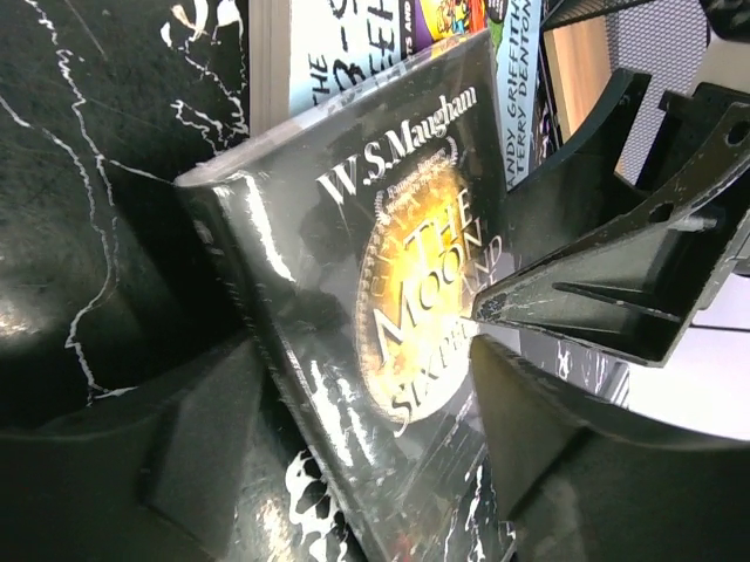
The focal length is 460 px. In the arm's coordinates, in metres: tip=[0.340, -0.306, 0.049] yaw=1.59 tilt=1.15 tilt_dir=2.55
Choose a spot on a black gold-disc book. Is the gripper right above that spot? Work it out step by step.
Black gold-disc book: at (347, 225)
Going straight down, the gripper lands at: (363, 343)
Gap right in the picture ≈ -0.013 m
Gap up in the picture ≈ 0.038 m
Picture right, in the arm's axes = (cos(yaw), sin(yaw)) = (cos(1.59), sin(1.59)) = (-0.019, 1.000)
Picture up, in the arm's axes = (-sin(yaw), cos(yaw)) = (-1.000, -0.019)
Move = gap right * picture right + gap up * picture up = -0.013 * (-0.019, 1.000) + 0.038 * (-1.000, -0.019) = (-0.038, -0.014) m
Target = tip + move = (0.340, -0.306) + (-0.038, -0.014) = (0.302, -0.320) m
Distance to move = sqrt((-0.038)^2 + (-0.014)^2) = 0.040 m
Lined up (within 0.02 m)? 0.040 >= 0.02, so no
